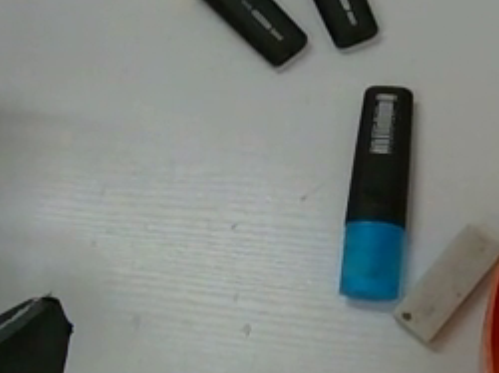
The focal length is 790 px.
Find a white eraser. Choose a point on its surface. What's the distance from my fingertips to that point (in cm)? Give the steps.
Where the fingertips would meet: pixel (293, 318), depth ~ 14.9 cm
White eraser: pixel (470, 256), depth ~ 33.9 cm
Forward = object depth - fingertip depth = 33.9 - 14.9 = 19.0 cm
Right of the fingertips ~ 7.6 cm
Down from the fingertips ~ 0.0 cm
Straight-line distance = sqrt(forward**2 + right**2 + down**2) = sqrt(19.0**2 + 7.6**2 + 0.0**2) = 20.5 cm
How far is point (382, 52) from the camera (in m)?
0.40
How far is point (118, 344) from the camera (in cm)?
36.0
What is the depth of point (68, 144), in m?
0.41
